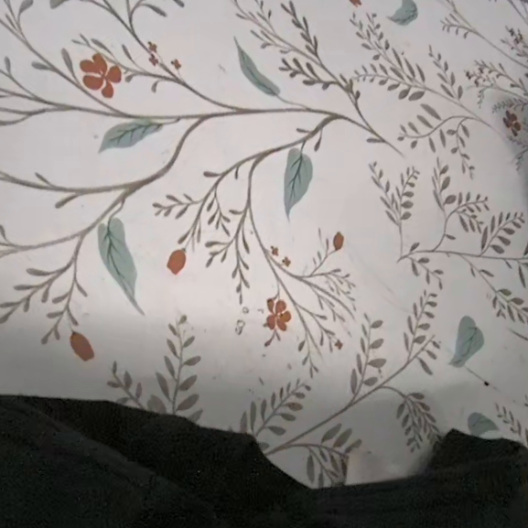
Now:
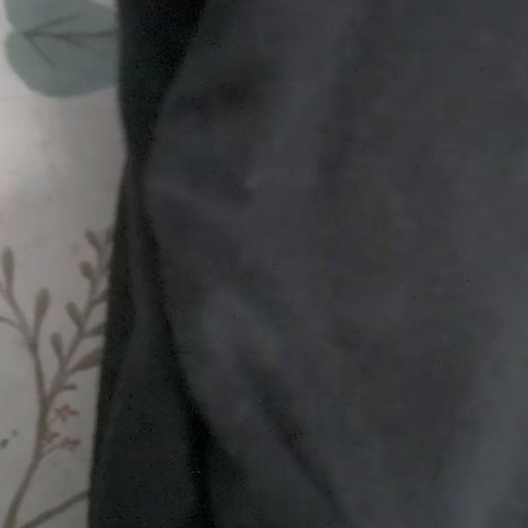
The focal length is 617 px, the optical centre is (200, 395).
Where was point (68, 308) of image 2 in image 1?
out of view
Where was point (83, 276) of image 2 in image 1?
out of view
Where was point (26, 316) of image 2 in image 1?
out of view
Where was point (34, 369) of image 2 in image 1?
out of view
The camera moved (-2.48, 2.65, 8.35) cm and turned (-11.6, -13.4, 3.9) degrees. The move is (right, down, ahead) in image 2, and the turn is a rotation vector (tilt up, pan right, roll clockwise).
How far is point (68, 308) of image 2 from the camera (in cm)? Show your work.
Match in image 1: out of view, so can't triangulate
Depth by eye ≈ 10.2 cm
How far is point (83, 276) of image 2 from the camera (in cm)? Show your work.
Match in image 1: out of view, so can't triangulate
Depth by eye ≈ 10.3 cm
